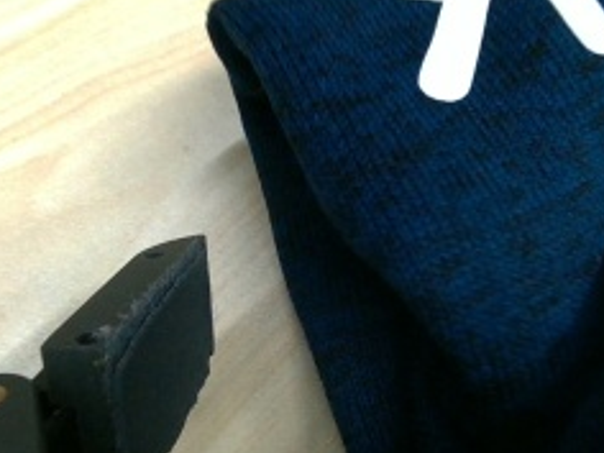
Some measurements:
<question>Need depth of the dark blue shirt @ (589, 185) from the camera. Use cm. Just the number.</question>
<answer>9.2</answer>
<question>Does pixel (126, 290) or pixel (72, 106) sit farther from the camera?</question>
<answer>pixel (72, 106)</answer>
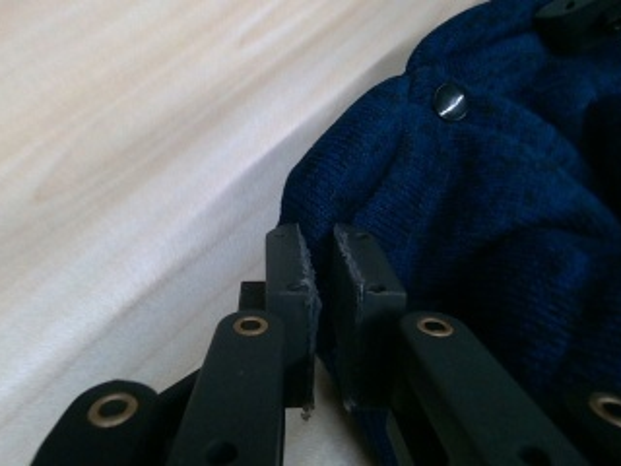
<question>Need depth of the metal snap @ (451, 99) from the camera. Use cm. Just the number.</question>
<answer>11.4</answer>
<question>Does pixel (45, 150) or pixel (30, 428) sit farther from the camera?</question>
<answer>pixel (45, 150)</answer>
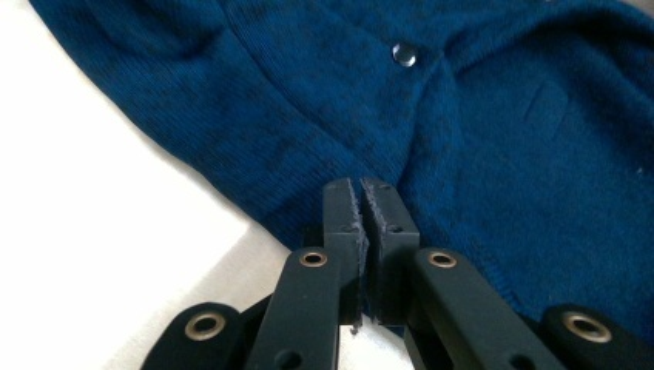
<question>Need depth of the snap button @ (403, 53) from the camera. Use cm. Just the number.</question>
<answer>14.5</answer>
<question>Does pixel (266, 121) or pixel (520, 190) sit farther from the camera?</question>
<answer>pixel (520, 190)</answer>
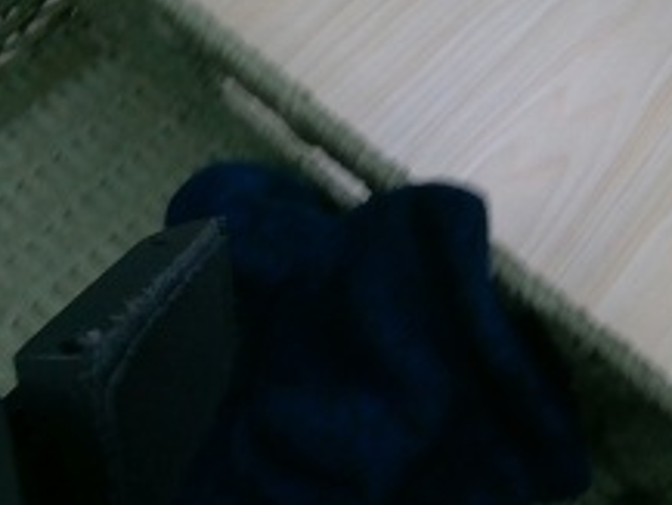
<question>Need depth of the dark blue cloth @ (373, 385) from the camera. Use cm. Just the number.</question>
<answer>14.7</answer>
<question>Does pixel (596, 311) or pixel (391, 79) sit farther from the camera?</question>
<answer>pixel (391, 79)</answer>
